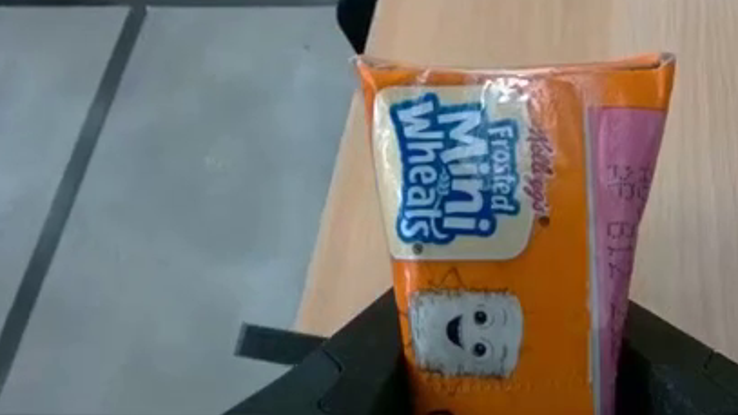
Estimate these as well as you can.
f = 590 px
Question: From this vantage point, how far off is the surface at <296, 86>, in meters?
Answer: 1.601 meters, roughly.

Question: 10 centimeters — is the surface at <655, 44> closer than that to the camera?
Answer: No

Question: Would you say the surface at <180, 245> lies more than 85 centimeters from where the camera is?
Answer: Yes

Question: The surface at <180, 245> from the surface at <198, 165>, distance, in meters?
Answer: Straight line: 0.218 meters.

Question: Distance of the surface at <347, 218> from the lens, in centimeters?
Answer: 24.1 centimeters from the camera.

